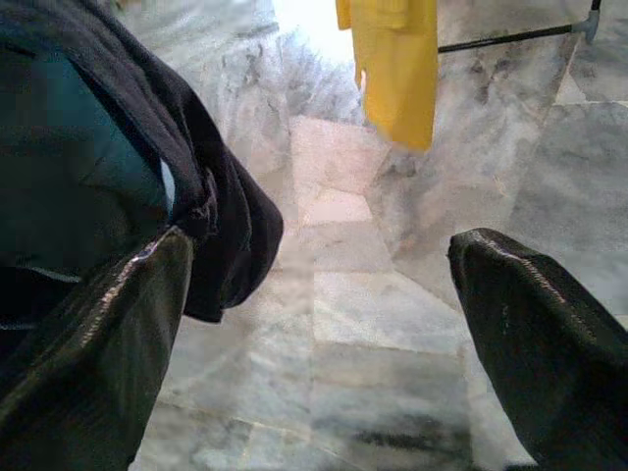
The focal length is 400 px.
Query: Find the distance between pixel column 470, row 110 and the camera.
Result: Around 38 in.
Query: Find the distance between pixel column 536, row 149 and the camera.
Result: Around 33 in.
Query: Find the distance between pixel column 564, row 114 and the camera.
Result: Around 34 in.
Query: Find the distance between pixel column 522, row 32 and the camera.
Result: Around 41 in.
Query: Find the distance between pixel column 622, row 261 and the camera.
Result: Around 27 in.
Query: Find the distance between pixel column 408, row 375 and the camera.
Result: Around 27 in.
